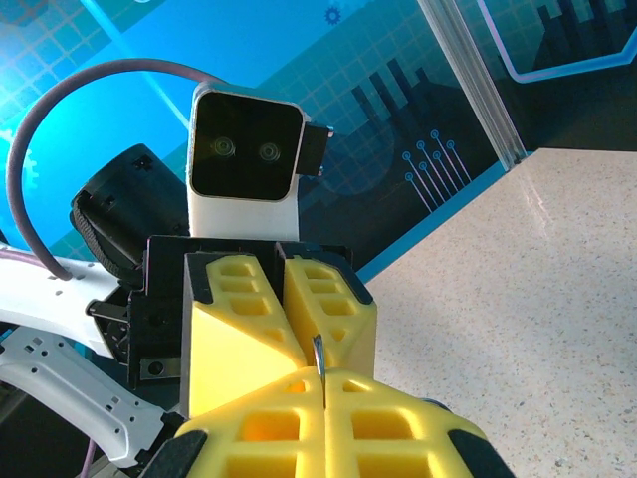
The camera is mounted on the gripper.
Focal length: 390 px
### Who's closer to the camera, the point at (460,437) or the point at (333,336)?
It's the point at (460,437).

### distance camera the point at (465,374)
I need it in m.
About 0.454 m.

### What's the 3D distance the point at (575,88) to the point at (460,437)? I need it in m.
I'd say 0.717 m.

### Can you tell me which is farther away, the point at (17,93) or the point at (95,182)?
The point at (17,93).

### How far away from the viewer does the point at (567,196) sit? I need it in m.
0.595 m.

### How far do you reckon the point at (17,93) is from the point at (465,374)? I need it in m.
roughly 0.788 m

### Estimate how far from the lens the point at (575,88) is. I need it in m.
Depth: 0.604 m.

